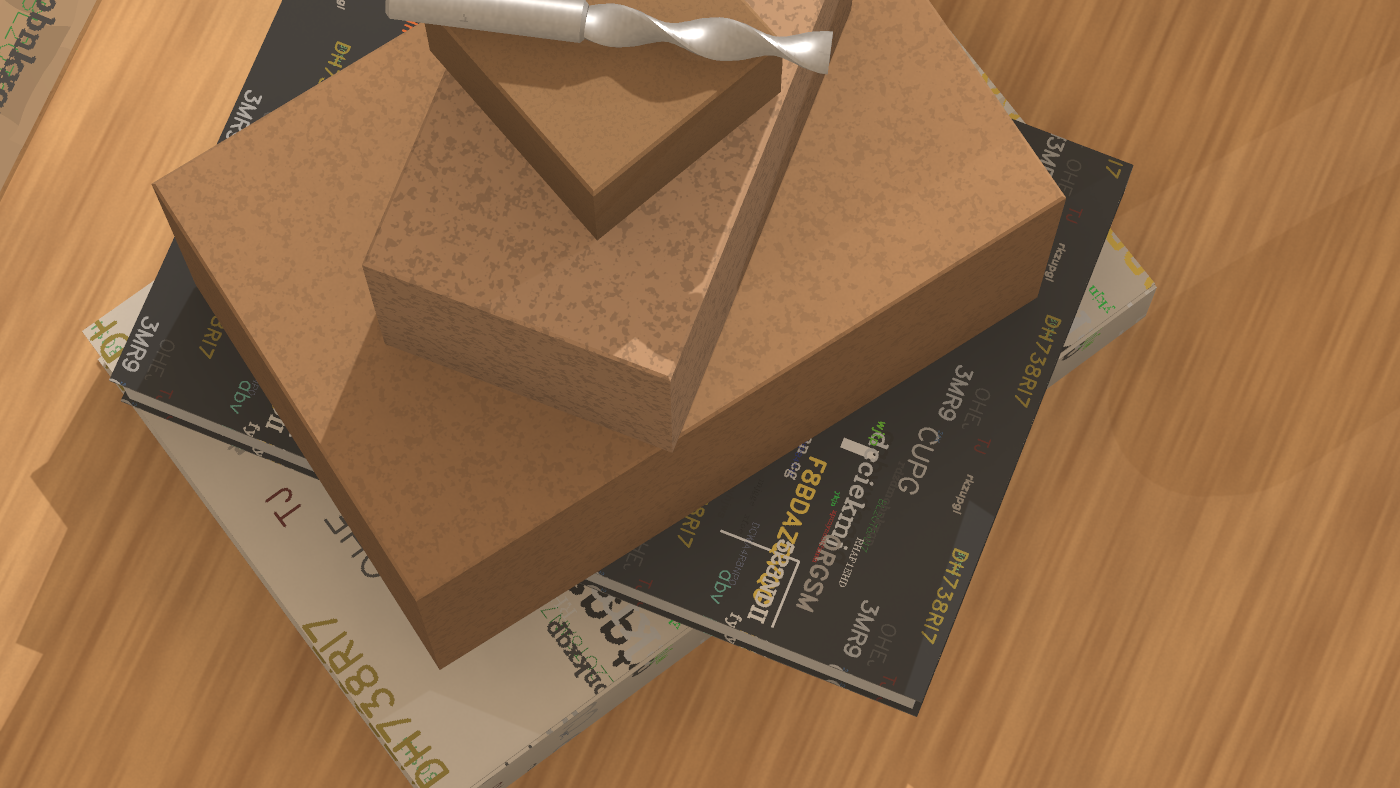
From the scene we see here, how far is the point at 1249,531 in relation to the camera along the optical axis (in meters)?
1.12

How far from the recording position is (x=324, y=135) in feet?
3.29

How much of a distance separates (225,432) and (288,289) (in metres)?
0.11

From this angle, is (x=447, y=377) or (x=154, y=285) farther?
(x=154, y=285)

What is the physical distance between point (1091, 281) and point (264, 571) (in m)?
0.24

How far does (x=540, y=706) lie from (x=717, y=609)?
0.06 metres

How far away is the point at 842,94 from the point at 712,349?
7.5 centimetres

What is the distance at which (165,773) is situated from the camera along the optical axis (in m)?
1.11

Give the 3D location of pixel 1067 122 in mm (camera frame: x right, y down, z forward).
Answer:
(106, -78, 1155)

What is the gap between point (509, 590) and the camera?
102.3 centimetres

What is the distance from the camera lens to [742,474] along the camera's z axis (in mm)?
1064

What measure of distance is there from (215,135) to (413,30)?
0.16 m

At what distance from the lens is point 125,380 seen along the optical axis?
1.08 metres

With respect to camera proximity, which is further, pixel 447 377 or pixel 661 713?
pixel 661 713

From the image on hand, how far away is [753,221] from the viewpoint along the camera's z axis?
0.96 metres

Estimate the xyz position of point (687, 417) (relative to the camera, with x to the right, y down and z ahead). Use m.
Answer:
(-0.003, 0.006, 0.983)

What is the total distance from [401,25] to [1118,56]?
0.21m

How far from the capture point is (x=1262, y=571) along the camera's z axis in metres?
1.12

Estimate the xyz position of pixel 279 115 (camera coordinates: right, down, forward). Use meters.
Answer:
(-0.105, -0.070, 1.003)

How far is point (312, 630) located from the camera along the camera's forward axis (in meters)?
1.09

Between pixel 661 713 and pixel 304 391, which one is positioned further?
pixel 661 713
